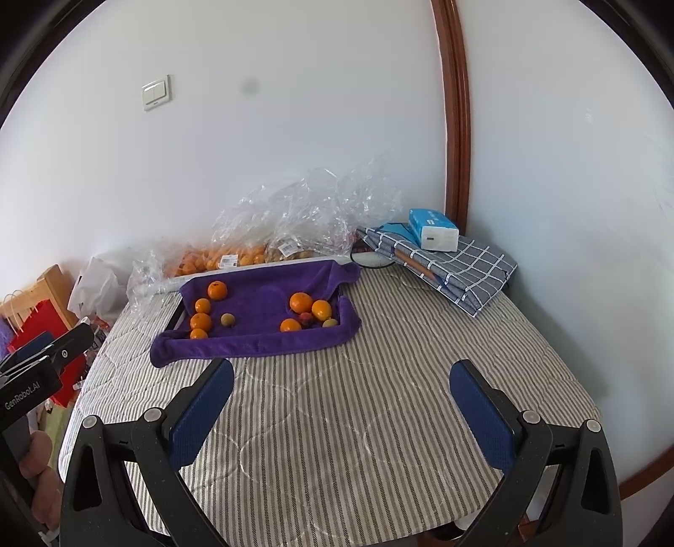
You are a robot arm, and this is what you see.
**Question:** How far is the tissue pack near (x=434, y=229) to the checked cloth near (x=464, y=269), in mm? Leave out the unit.
**Answer:** 108

**Question:** Depth estimate for the tissue pack near (x=434, y=229), please. (Unit: mm) Leave out the unit.
**Answer:** 531

**Question:** closer to camera: the checked cloth near (x=464, y=269) or the surface at (x=242, y=333)?
**Answer:** surface at (x=242, y=333)

**Question:** Which one is closer up, the surface at (x=529, y=273) or the surface at (x=494, y=349)?
**Answer:** surface at (x=494, y=349)

**Question:** From the camera, how far is the surface at (x=437, y=178), in mm? Leave out the unit.
**Answer:** 691

**Question:** How far away does the surface at (x=337, y=205) sit from the point where this was shot, in mm? Leave out the unit.
**Answer:** 534

